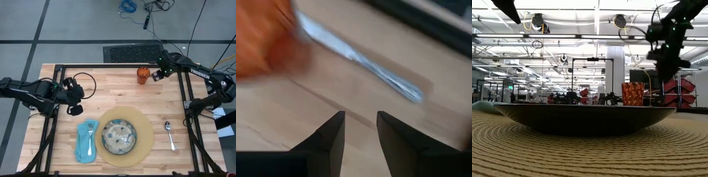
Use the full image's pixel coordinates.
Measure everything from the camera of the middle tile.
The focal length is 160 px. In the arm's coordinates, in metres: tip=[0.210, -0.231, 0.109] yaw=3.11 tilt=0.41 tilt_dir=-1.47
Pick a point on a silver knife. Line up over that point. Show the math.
Silver knife: pixel (356, 58)
Where the gripper would land: (358, 107)
Error right in the image: about -0.002 m
Error up in the image: about 0.069 m
Image right, in the arm's axes = (cos(yaw), sin(yaw)) = (cos(3.11), sin(3.11)) = (-1.000, 0.032)
Image up, in the arm's axes = (-sin(yaw), cos(yaw)) = (-0.032, -1.000)
Move = error right * image right + error up * image up = -0.002 * (-1.000, 0.032) + 0.069 * (-0.032, -1.000) = (0.000, -0.069) m
New position = tip + move = (0.210, -0.231) + (0.000, -0.069) = (0.210, -0.300) m
Length of the move = sqrt(0.000^2 + (-0.069)^2) = 0.069 m
Already lined up (within 0.02 m)? 0.069 >= 0.02, so no
